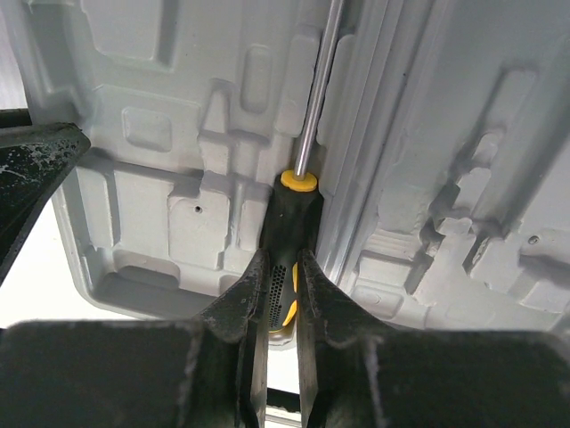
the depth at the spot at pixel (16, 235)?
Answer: 117 mm
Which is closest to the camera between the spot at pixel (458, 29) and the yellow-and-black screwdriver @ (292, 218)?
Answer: the spot at pixel (458, 29)
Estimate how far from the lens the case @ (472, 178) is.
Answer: 120 mm
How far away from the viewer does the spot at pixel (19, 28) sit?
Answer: 107 mm
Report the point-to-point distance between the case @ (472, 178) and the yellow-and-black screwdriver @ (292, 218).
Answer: 65 mm
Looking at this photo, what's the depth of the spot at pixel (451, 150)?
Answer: 116 mm
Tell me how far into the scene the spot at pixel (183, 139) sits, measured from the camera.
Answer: 137 mm
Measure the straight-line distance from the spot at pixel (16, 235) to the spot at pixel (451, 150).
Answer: 150 mm
